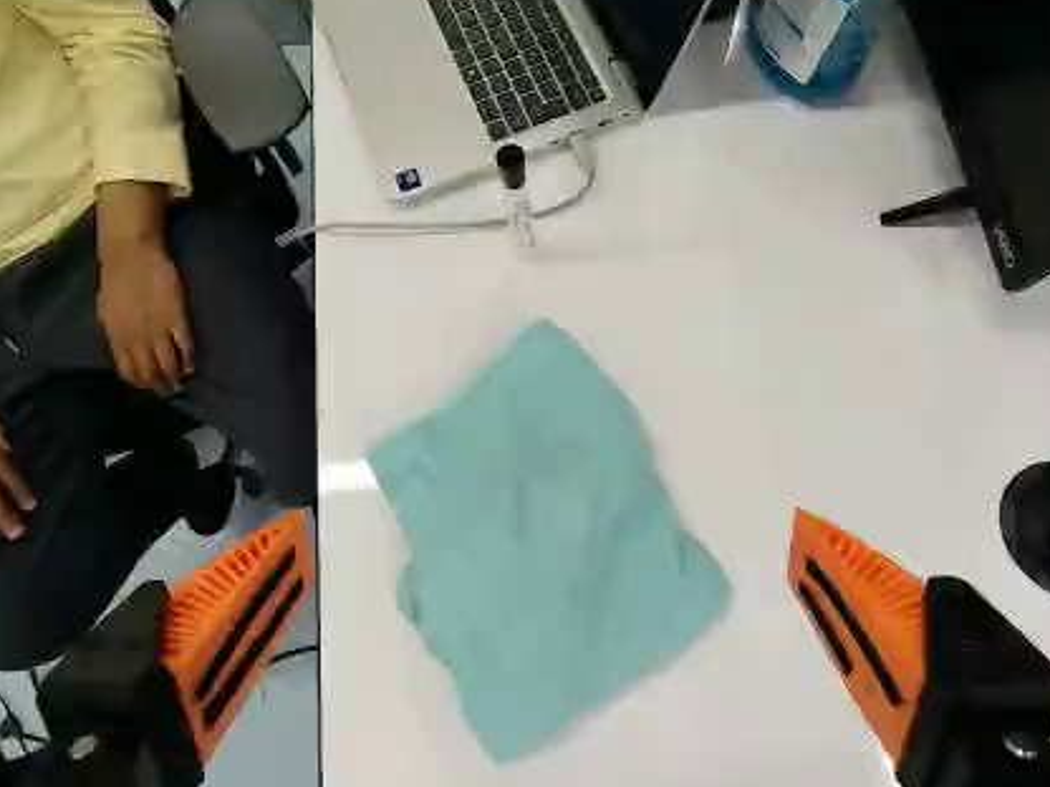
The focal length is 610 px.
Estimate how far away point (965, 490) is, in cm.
40.8
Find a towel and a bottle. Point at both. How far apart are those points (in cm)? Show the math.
Towel: at (543, 548), depth ≈ 39.8 cm
Bottle: at (814, 11), depth ≈ 43.1 cm
Difference across the image ≈ 42.4 cm
Depth difference = 43.1 - 39.8 = 3.3 cm
Distance = √(difference across the image² + depth difference²) = √(42.4² + 3.3²) = 42.5 cm
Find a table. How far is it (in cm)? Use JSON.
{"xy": [821, 344], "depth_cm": 44.1}
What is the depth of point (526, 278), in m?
0.468
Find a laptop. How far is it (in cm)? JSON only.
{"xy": [495, 16], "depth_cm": 52.4}
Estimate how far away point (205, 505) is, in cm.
105.8
